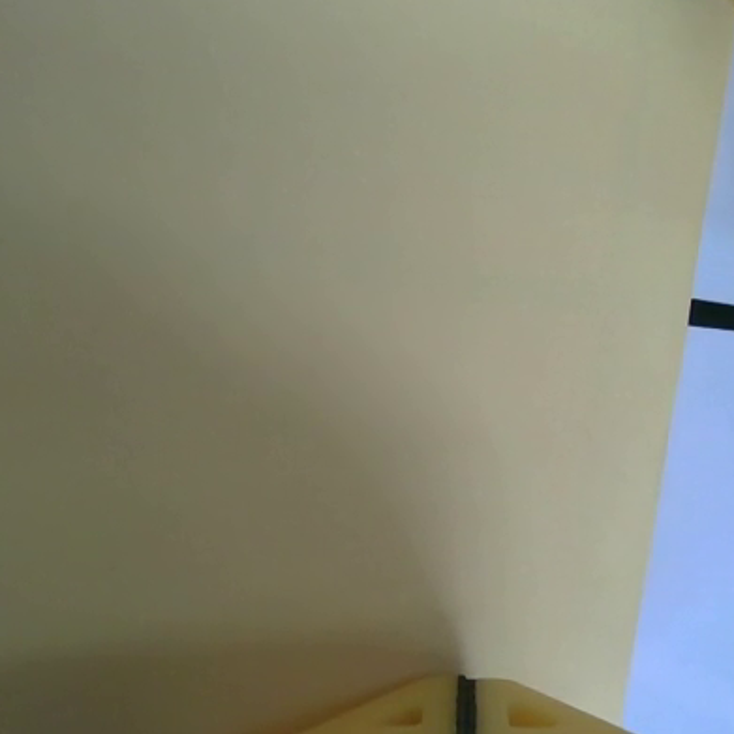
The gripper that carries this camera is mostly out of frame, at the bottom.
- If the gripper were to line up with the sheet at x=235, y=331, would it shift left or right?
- left
